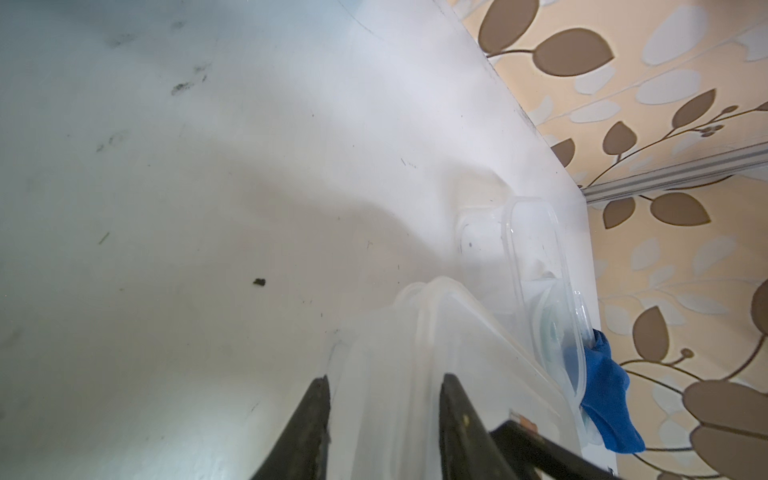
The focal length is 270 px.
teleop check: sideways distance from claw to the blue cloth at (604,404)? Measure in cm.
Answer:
31.0 right
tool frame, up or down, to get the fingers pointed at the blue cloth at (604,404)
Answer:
down
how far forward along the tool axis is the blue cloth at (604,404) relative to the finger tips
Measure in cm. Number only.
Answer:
17.4
